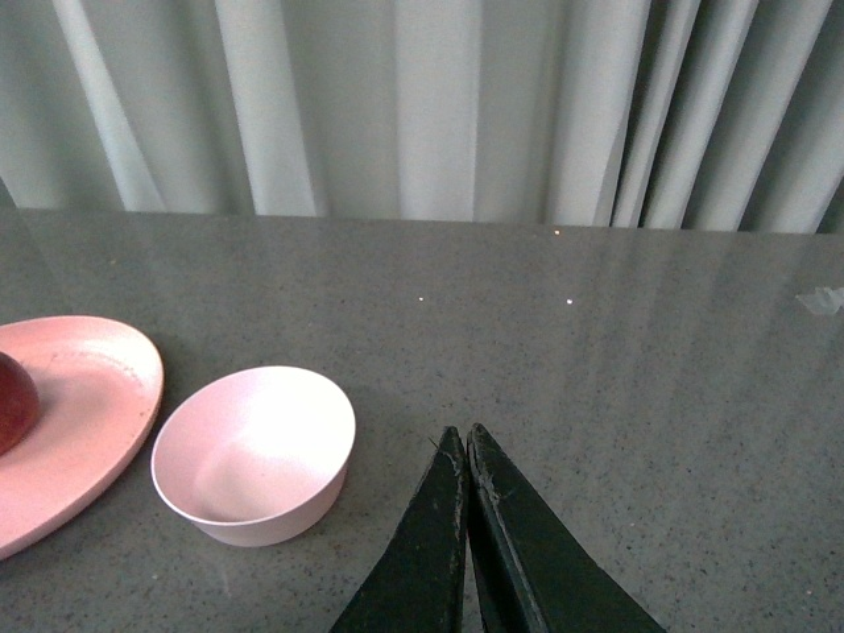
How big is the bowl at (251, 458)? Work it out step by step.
Physical span ≈ 12.1 cm
Opposite edges: (204, 531), (310, 371)
Apparent span = √((310 - 204)² + (531 - 371)²) = 192 px
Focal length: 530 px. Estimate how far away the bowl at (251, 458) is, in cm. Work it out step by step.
Depth = focal length × physical span / apparent span = 530 × 12.1 / 192 = 33.4 cm
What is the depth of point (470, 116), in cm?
56.5
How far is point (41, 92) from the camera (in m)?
0.621
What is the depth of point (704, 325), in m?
0.485
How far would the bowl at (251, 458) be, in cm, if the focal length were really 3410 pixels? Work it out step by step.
Depth = focal length × physical span / apparent span = 3410 × 12.1 / 192 = 214.9 cm
